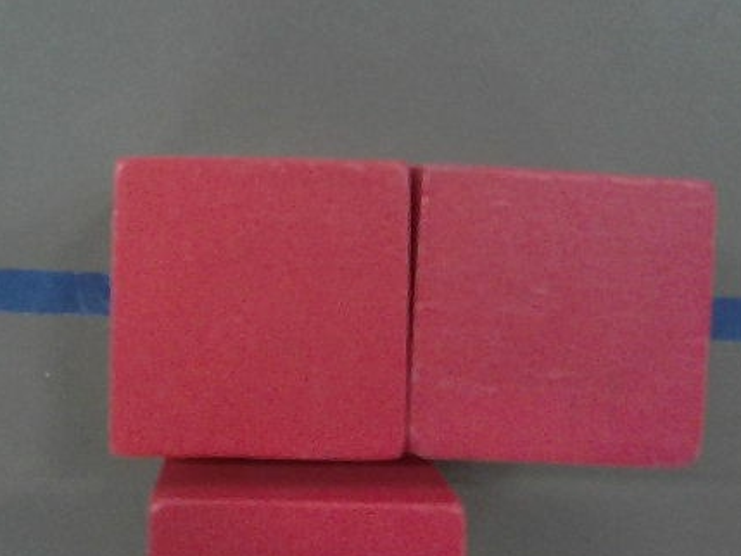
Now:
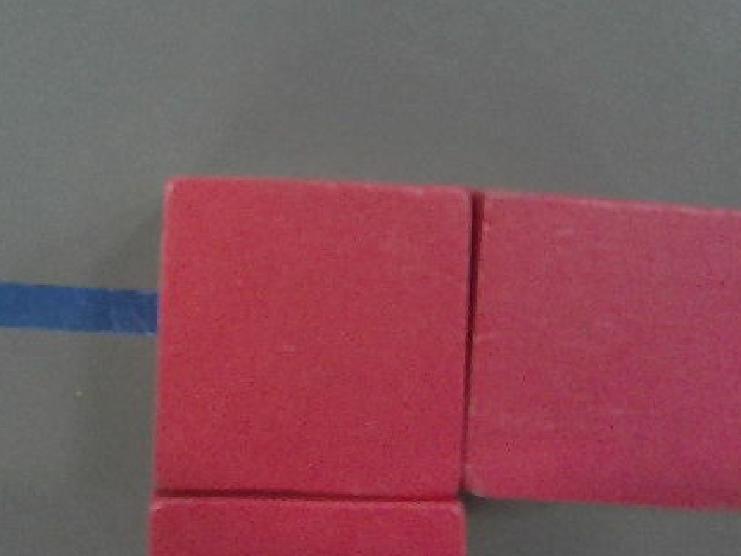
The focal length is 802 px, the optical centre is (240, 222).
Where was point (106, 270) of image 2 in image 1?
[71, 253]
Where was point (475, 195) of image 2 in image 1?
[415, 169]
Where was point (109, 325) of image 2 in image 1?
[75, 307]
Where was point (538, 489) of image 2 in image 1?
[480, 450]
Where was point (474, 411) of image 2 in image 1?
[417, 377]
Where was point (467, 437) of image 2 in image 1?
[411, 402]
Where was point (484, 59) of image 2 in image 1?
[434, 41]
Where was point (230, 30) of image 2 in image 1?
[187, 18]
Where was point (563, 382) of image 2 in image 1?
[502, 347]
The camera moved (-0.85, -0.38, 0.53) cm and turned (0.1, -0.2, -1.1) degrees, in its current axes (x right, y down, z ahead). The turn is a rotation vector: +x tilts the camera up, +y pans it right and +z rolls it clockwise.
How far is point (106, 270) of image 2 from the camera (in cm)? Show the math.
Match in image 1: (71, 253)
Lens distortion: small
Corrected for the turn = (71, 253) rotated by (-0.1, 0.2, 1.1) degrees = (73, 251)
Disparity in x = 73 - 106 = -33 px
Pixels from centre = 73 - 240 = -167 px
Depth = (focal length × move right - pixels from centre × move ahead) / disparity = (802 × (-0.85) - (-167) × 0.53) / (-33) = (-681.7 - (-88.51)) / (-33) = -593.19 / (-33) = 18.0 cm
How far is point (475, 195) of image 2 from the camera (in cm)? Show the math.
Match in image 1: (415, 169)
Lens distortion: small
Corrected for the turn = (415, 169) rotated by (-0.1, 0.2, 1.1) degrees = (419, 174)
Disparity in x = 419 - 475 = -56 px
Pixels from centre = 419 - 240 = 179 px
Depth = (focal length × move right - pixels from centre × move ahead) / disparity = (802 × (-0.85) - 179 × 0.53) / (-56) = (-681.7 - 94.87) / (-56) = -776.57 / (-56) = 13.9 cm
